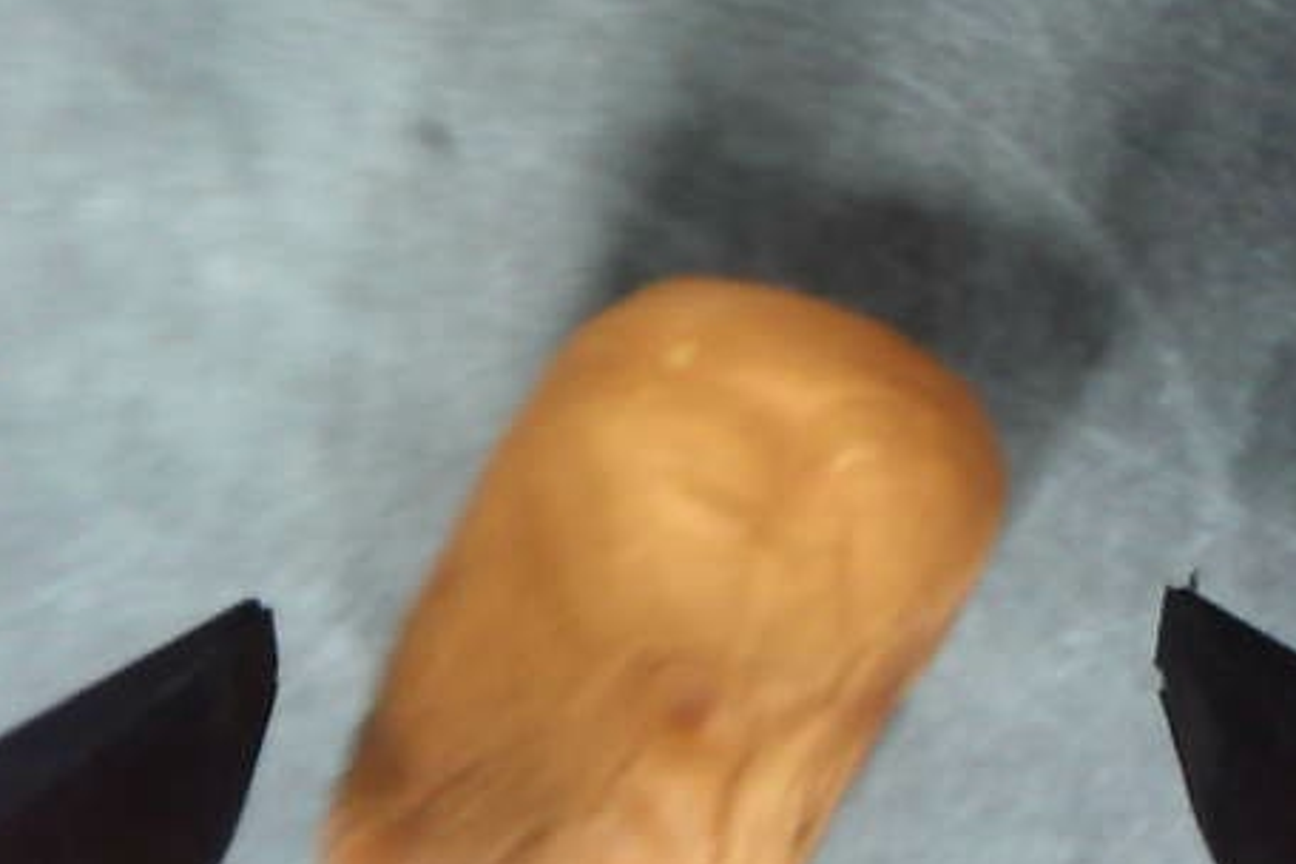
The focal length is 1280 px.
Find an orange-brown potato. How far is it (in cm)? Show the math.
Position in the image: (723, 535)
Edges: (445, 554), (843, 786)
Size in pixels = √((843 - 445)² + (786 - 554)²) = 461 px
Actual size ≈ 4.2 cm
Depth = focal length · actual size / size in pixels = 1280 · 4.2 / 461 = 11.7 cm
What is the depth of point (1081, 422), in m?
0.15
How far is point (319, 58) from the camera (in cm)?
15.4
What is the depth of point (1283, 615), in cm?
14.6
